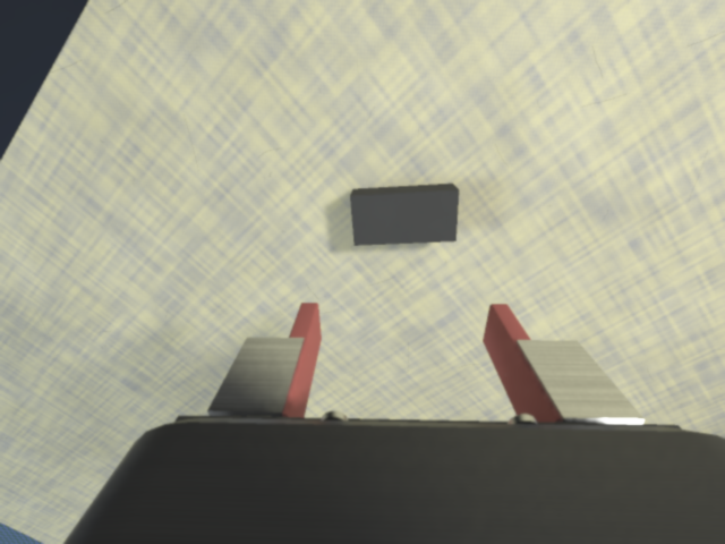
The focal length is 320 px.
Prompt: With the box at (404,214) as zero, what's the depth of the spot at pixel (627,282)?
(A) 33 millimetres
(B) 57 millimetres
(C) 20 millimetres
Response: (A) 33 millimetres

Prompt: Now determine: the spot at pixel (56,449) or the spot at pixel (185,178), which is farther from the camera?
(A) the spot at pixel (56,449)
(B) the spot at pixel (185,178)
Response: (A) the spot at pixel (56,449)

Prompt: nearer the camera? the spot at pixel (485,359) or the spot at pixel (402,141)
(A) the spot at pixel (485,359)
(B) the spot at pixel (402,141)
Response: (B) the spot at pixel (402,141)

Prompt: What is the distance between the camera and the spot at pixel (662,217)?
(A) 344 millimetres
(B) 207 millimetres
Response: (B) 207 millimetres

Prompt: Guess how far the spot at pixel (569,287) is from the lens.
(A) 495 millimetres
(B) 232 millimetres
(C) 722 millimetres
(D) 339 millimetres
Response: (B) 232 millimetres

